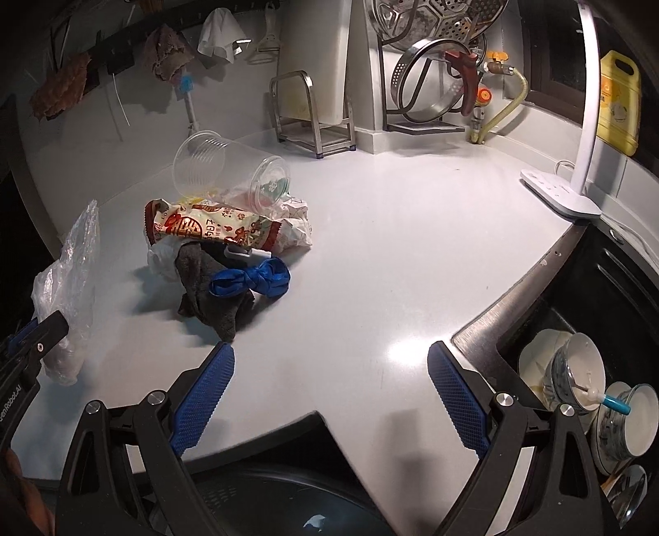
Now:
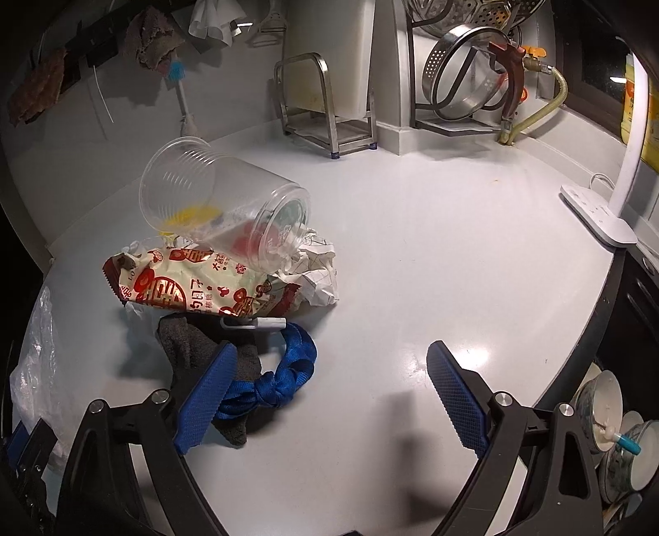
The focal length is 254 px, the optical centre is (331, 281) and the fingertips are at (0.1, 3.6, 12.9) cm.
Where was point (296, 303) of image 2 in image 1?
[280, 244]
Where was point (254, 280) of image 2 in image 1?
[250, 220]
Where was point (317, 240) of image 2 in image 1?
[295, 200]
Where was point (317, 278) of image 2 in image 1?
[294, 222]
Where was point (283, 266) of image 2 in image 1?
[271, 215]
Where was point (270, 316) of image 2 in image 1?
[260, 249]
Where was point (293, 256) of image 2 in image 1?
[278, 209]
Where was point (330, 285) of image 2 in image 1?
[304, 228]
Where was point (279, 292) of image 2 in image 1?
[267, 229]
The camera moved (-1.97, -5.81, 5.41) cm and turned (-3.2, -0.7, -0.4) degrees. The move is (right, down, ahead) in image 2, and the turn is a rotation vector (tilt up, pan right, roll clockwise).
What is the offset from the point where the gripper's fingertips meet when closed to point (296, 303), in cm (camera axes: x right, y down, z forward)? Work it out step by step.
In image 1: (280, 244)
Lens distortion: small
Without the rotation = (280, 244) rotated by (3.2, 0.7, 0.4) degrees = (283, 229)
Disparity in y = 229 - 303 = -74 px
Pixels from centre = 229 - 281 = -52 px
Depth = (focal length · move down - pixels from centre · move ahead) / disparity = (254 · (-5.81) - (-52) · 5.41) / (-74) = (-1475.74 - (-281.32)) / (-74) = -1194.42 / (-74) = 16.1 cm
Right of the camera = (x - centre x) · depth / focal length = (296 - 331) · 16.1 / 254 = -2.2 cm
Down from the camera = (y - centre y) · depth / focal length = (303 - 281) · 16.1 / 254 = 1.4 cm
Offset = (right, down, depth) - fingertips = (-2.2, 1.4, 16.1) - (0.1, 3.6, 12.9) = (-2.3, -2.2, 3.2) cm
Would the fingertips close on that exact spot? no
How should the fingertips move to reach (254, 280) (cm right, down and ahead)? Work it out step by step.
In image 1: (250, 220)
Lens distortion: small
Without the rotation = (250, 220) rotated by (3.2, 0.7, 0.4) degrees = (253, 204)
Disparity in y = 204 - 280 = -76 px
Pixels from centre = 204 - 281 = -77 px
Depth = (focal length · move down - pixels from centre · move ahead) / disparity = (254 · (-5.81) - (-77) · 5.41) / (-76) = (-1475.74 - (-416.57)) / (-76) = -1059.17 / (-76) = 13.9 cm
Right of the camera = (x - centre x) · depth / focal length = (254 - 331) · 13.9 / 254 = -4.2 cm
Down from the camera = (y - centre y) · depth / focal length = (280 - 281) · 13.9 / 254 = -0.1 cm
Offset = (right, down, depth) - fingertips = (-4.2, -0.1, 13.9) - (0.1, 3.6, 12.9) = (-4.3, -3.7, 1.0) cm
Would the fingertips close on that exact spot? no
